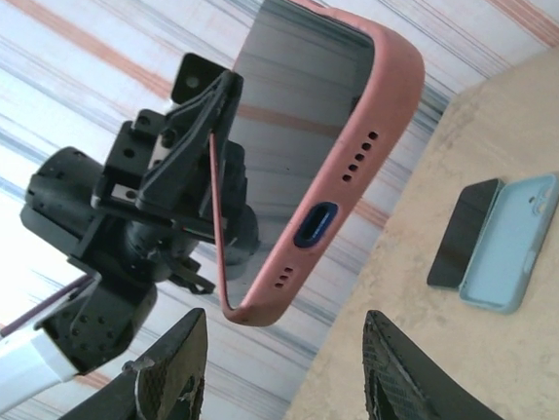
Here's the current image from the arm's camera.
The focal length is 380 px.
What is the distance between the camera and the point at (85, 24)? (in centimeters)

70.0 cm

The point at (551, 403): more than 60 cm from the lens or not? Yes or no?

No

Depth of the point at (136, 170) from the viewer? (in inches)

9.0 in

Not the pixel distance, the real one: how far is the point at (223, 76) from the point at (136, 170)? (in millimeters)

84 mm

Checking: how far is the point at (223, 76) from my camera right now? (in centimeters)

18.5 cm

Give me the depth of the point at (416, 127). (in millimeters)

793 mm

